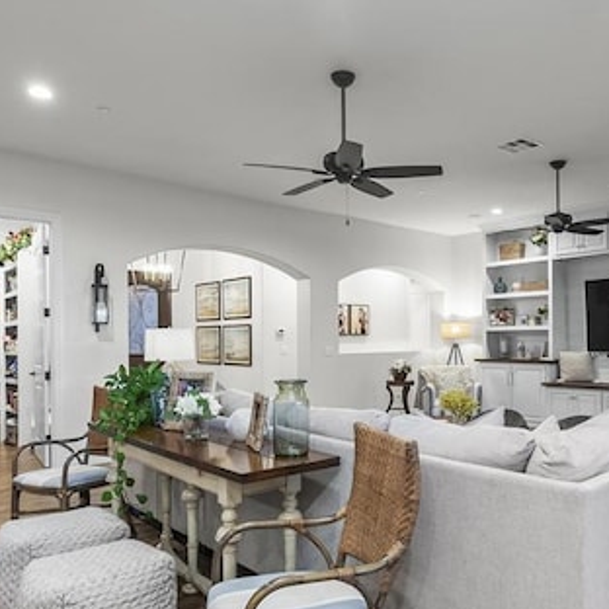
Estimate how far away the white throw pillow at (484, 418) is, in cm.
262.9
